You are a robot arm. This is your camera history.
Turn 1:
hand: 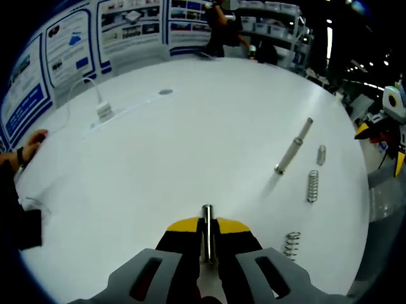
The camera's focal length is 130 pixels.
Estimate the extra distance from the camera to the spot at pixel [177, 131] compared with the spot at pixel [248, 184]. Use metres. 0.060
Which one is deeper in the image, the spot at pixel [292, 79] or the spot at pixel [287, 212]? spot at pixel [292, 79]
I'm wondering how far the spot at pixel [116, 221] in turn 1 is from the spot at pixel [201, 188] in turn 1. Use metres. 0.107
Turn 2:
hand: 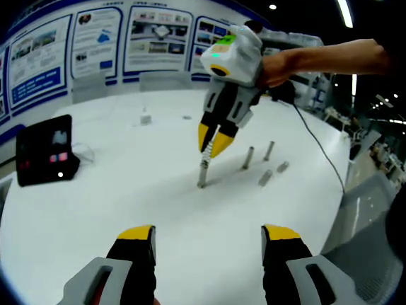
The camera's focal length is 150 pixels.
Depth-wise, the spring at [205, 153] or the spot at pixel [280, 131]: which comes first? spring at [205, 153]
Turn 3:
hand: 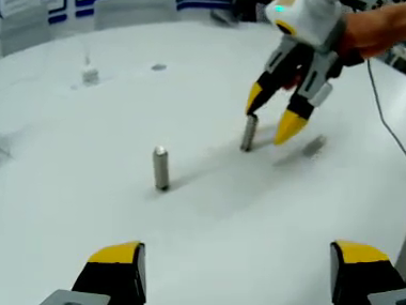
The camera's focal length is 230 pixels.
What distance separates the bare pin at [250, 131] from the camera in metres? 0.296
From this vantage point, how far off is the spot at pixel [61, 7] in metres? 1.375
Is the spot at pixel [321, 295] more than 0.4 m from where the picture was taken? No.
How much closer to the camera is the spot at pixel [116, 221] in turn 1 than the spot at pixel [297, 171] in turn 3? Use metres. 0.183
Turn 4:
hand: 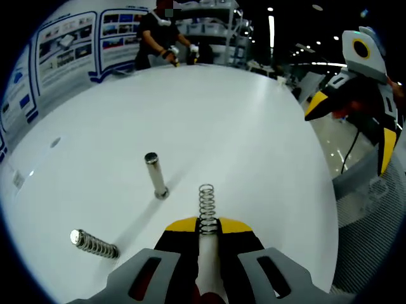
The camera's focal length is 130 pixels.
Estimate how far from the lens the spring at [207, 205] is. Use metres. 0.139
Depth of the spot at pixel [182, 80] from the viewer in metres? 0.533
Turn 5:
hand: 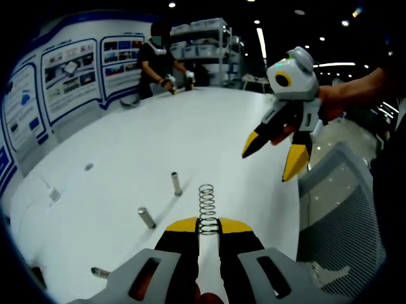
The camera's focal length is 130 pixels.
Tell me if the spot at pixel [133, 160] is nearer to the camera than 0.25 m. No.
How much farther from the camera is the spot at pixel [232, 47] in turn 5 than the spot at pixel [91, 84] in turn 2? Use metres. 1.132
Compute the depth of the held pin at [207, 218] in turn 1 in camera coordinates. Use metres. 0.116
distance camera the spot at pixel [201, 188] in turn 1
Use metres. 0.150
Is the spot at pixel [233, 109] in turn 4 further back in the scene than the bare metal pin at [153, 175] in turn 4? Yes.
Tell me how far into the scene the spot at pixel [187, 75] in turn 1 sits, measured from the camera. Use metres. 0.458
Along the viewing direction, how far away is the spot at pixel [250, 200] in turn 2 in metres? 0.273
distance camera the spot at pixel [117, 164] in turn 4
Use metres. 0.165
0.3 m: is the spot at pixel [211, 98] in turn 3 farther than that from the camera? Yes.
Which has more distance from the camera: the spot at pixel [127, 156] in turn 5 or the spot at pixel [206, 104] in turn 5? spot at pixel [206, 104] in turn 5
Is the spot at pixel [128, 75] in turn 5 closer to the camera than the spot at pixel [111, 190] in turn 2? No.
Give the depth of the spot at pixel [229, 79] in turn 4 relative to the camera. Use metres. 0.658
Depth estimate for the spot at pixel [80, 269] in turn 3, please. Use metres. 0.176
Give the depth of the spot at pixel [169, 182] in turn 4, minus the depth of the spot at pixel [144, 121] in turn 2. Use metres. -0.311
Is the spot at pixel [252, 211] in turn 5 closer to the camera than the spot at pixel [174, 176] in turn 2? Yes.
